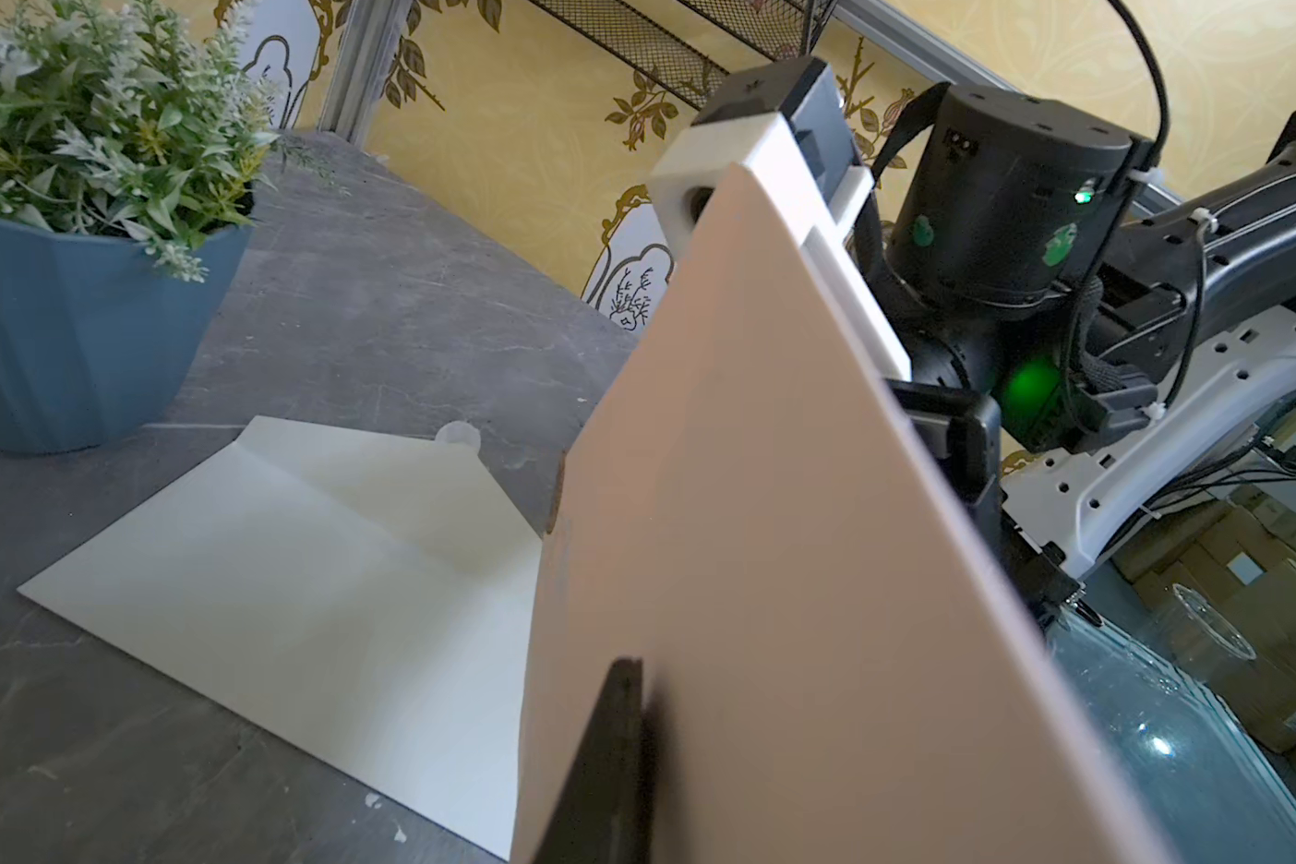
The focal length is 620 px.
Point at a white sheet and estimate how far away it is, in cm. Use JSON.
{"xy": [319, 578], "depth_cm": 30.5}
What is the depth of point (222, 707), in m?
0.245
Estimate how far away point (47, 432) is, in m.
0.272
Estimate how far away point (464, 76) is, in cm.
76.3
